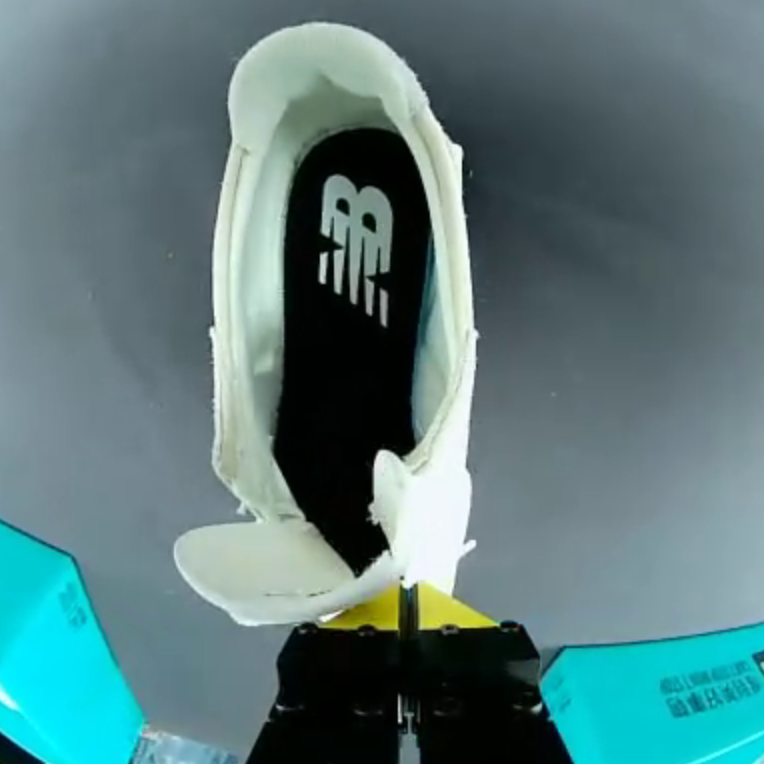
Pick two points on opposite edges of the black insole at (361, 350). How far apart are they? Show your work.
Actual size ≈ 5.5 cm
Opposite edges: (285, 346), (415, 353)
Size in pixels = √((415 - 285)² + (353 - 346)²) = 130 px
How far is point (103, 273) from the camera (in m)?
0.186
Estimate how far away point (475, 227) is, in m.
0.188
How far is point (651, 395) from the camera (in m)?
0.222
